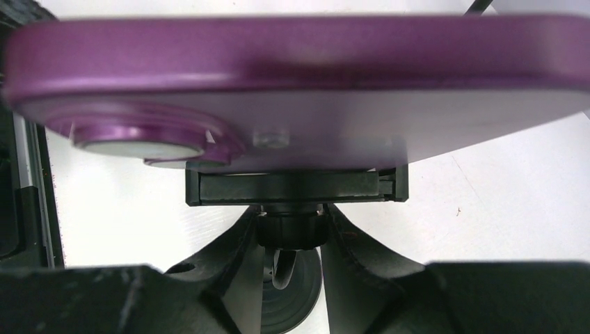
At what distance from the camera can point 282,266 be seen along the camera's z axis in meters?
0.13

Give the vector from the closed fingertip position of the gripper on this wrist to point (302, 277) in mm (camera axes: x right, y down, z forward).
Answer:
(8, 87, 144)

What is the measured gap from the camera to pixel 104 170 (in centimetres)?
31.7

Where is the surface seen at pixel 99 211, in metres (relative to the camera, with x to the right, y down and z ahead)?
(-0.197, 0.042, 0.300)

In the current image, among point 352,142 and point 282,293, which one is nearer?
point 352,142

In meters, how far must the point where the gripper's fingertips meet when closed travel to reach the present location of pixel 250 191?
0.04

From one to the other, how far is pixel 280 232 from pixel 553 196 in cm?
43.7

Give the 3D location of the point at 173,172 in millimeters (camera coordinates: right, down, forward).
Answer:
(-132, 3, 325)

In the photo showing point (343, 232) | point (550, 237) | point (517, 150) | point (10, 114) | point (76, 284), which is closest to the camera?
point (76, 284)

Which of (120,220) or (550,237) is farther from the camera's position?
(550,237)

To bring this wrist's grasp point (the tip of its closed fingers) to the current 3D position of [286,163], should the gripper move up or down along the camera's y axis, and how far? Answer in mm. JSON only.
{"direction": "up", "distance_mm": 20}

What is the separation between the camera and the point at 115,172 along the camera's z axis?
1.043ft

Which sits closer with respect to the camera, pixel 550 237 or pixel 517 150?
pixel 550 237

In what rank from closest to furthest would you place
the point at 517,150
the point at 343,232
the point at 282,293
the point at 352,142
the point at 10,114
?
the point at 352,142 < the point at 343,232 < the point at 282,293 < the point at 10,114 < the point at 517,150

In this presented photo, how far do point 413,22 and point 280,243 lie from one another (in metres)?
0.09

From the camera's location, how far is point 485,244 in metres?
0.35

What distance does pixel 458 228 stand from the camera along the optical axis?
1.149 ft

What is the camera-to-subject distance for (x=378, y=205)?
347mm

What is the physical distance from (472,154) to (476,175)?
1.15 inches

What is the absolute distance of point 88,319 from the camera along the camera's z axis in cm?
3.0

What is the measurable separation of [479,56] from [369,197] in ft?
0.26

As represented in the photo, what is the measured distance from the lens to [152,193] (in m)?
0.31

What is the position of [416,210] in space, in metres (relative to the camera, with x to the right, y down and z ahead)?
(0.142, 0.048, 0.351)

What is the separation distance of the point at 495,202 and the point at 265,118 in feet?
1.35

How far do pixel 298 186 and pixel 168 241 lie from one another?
0.24 meters

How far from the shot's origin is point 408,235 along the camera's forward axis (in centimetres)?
33.8

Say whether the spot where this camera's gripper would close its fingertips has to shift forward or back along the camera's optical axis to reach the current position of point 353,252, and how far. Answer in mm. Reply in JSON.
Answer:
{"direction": "back", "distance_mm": 62}
